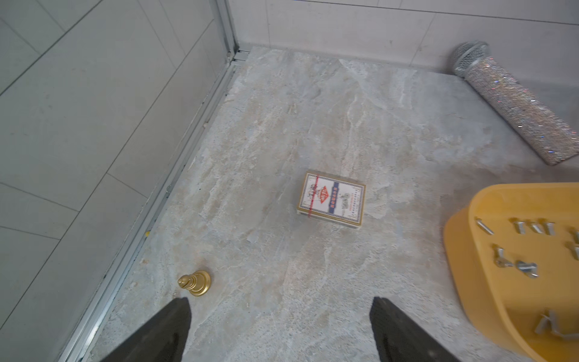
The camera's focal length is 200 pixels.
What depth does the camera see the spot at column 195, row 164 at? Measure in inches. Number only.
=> 13.2
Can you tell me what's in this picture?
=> A grey marbled surface holds a small printed box, a little gold-coloured piece, a sparkly silver cylindrical object and a yellow container with small metal parts in it, with two dark gripper fingers at the bottom edge.
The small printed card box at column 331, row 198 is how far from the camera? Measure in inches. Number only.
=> 10.8
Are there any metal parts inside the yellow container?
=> Yes, several small metal parts are lying inside it.
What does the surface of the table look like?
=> It is grey with pale, marble-like veining.
